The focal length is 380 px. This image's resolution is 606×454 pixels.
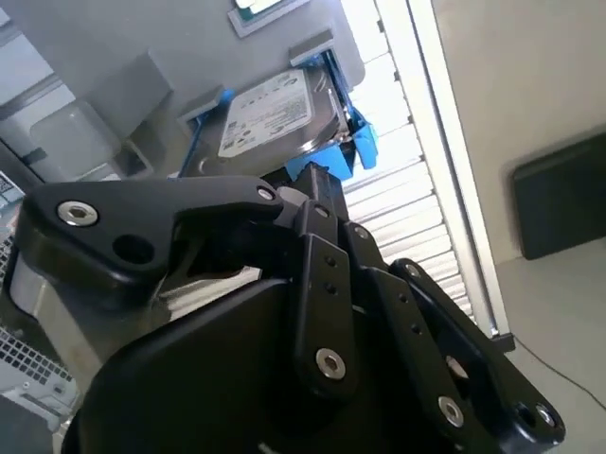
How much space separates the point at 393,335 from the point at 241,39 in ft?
0.977

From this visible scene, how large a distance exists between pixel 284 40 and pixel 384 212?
196 millimetres

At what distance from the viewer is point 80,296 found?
70 millimetres

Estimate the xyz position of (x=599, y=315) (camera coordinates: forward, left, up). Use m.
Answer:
(1.231, -0.991, -0.300)

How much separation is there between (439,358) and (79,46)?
14.06 inches

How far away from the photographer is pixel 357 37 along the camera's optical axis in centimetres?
31.4

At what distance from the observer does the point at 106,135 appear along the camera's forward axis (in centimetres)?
20.3

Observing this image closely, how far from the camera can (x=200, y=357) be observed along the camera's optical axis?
67 mm

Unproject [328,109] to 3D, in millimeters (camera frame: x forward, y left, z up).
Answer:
(209, -15, 65)

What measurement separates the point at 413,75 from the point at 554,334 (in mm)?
1292

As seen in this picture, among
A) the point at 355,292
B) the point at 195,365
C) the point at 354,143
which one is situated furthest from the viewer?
the point at 354,143

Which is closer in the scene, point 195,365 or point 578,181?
point 195,365

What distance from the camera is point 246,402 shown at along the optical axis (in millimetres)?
65

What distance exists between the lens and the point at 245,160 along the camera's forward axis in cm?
20.3

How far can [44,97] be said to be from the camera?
0.338 metres

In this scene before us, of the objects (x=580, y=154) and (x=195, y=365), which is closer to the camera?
(x=195, y=365)

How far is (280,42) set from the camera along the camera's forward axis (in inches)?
12.32

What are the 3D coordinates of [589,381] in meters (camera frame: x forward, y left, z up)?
(1.107, -0.860, -0.467)

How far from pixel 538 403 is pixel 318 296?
0.061m

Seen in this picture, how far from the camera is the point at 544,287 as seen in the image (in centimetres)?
137.7

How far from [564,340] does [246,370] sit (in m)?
1.491

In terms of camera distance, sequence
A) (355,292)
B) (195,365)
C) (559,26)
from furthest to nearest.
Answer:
(559,26) > (355,292) > (195,365)

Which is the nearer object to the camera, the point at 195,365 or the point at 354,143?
the point at 195,365
